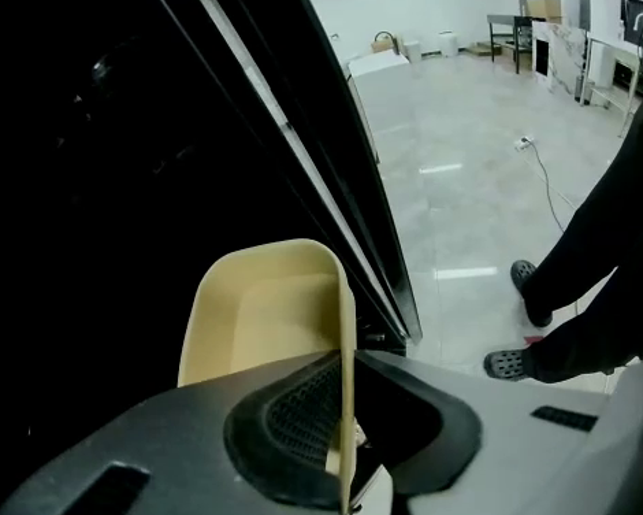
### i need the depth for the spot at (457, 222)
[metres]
approximately 0.928 metres

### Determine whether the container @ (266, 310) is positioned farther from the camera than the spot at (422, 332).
no

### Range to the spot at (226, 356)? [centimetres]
approximately 14.6 centimetres

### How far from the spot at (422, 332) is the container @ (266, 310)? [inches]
approximately 31.2 inches

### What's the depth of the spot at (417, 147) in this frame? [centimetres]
approximately 140.7 centimetres

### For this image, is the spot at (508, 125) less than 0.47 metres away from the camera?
no

